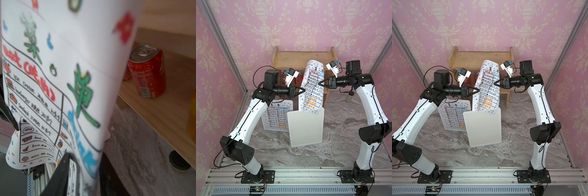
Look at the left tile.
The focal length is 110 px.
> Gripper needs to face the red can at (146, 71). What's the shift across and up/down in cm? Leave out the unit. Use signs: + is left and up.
(-12.0, 3.4)
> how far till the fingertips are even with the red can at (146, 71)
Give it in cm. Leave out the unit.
14.6
